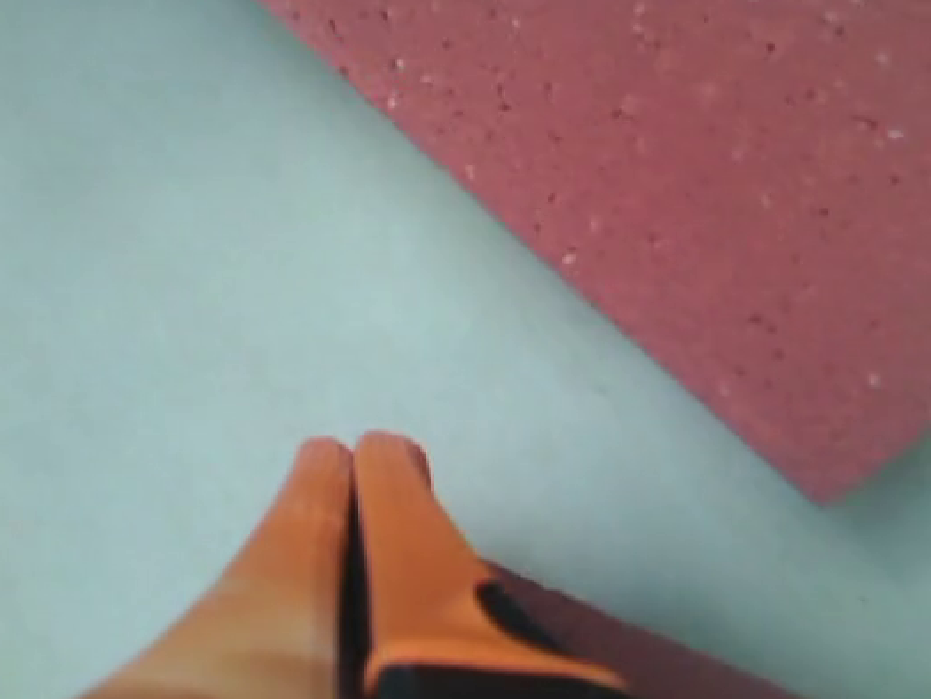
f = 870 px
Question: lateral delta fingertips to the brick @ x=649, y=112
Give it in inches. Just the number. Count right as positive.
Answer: 1.8

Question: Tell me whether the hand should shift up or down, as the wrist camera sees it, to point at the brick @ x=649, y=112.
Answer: up

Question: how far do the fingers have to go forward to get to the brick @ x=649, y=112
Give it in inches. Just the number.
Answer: 1.2

